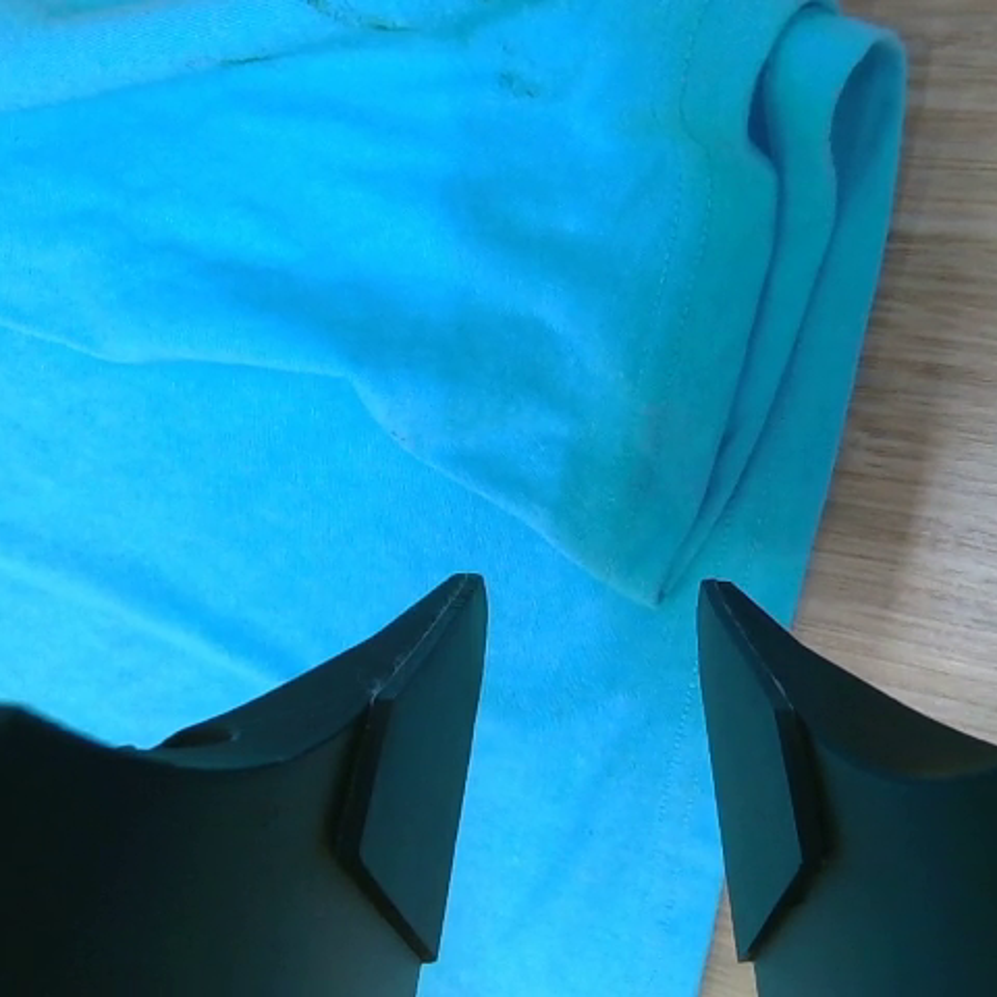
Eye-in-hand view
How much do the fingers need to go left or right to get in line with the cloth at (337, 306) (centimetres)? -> left: 5.5 cm
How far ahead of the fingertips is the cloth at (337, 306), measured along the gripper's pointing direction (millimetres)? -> 64 mm
